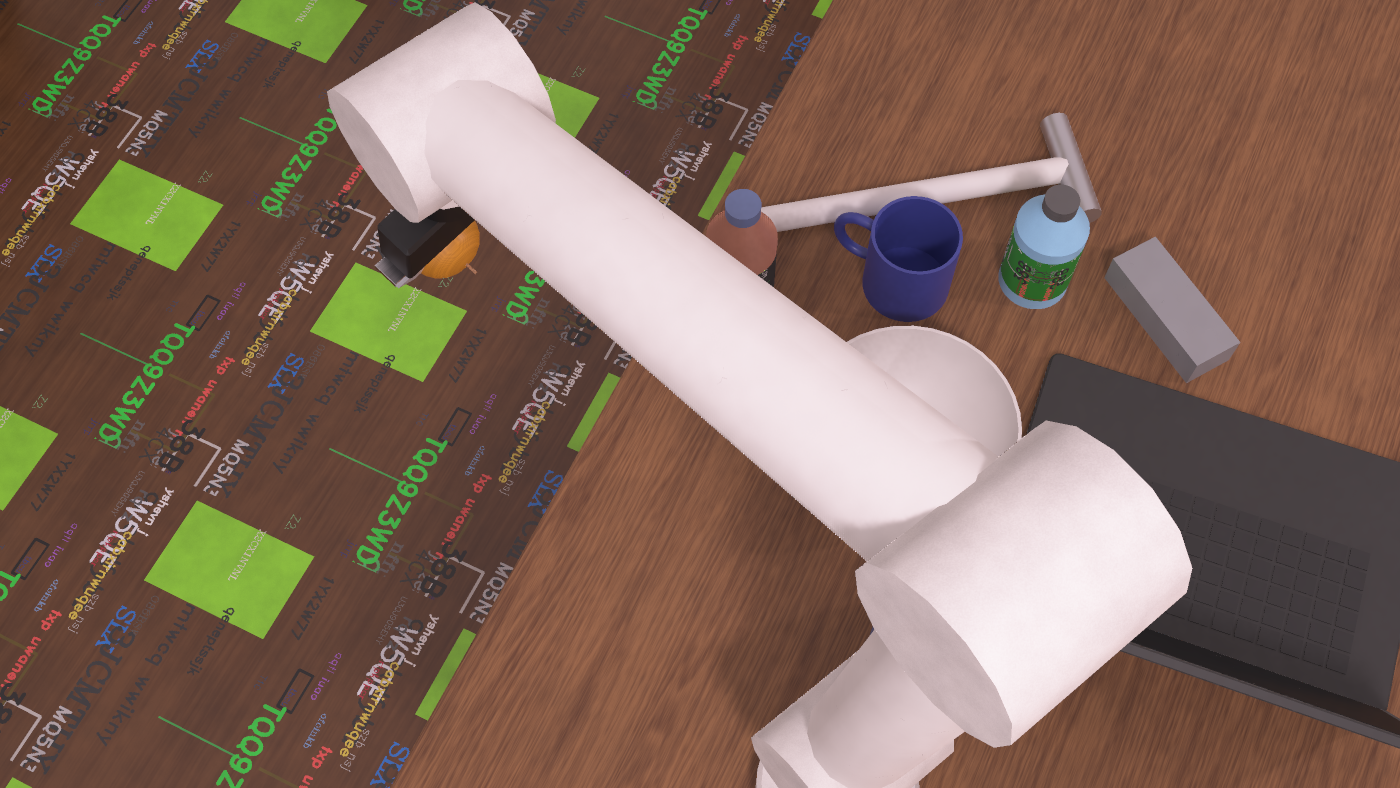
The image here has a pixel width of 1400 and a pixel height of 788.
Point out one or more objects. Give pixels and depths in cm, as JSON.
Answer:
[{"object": "bottle", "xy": [1044, 248], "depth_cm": 136.9}, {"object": "block", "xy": [1171, 309], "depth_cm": 141.6}]

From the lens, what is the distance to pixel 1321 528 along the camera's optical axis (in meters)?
1.349

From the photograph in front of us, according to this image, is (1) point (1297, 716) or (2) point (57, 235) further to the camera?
(2) point (57, 235)

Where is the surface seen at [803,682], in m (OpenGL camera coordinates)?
(0.085, -0.236, -1.304)

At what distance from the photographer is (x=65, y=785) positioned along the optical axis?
186.8cm

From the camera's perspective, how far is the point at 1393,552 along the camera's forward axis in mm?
1340

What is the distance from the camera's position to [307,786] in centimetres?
186.7

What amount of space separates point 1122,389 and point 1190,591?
19.1 centimetres

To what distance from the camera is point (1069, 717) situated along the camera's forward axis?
129.1 cm

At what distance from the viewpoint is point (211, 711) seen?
6.253 feet

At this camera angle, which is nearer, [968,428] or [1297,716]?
[1297,716]

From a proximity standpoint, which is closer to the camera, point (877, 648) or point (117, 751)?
point (877, 648)

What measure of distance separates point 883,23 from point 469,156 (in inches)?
31.10

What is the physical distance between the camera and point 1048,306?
4.774 feet

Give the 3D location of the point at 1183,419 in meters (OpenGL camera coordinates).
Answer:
(0.423, -0.022, -1.394)

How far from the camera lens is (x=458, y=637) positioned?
1.946 m

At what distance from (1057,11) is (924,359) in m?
0.443

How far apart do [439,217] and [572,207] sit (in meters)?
0.276
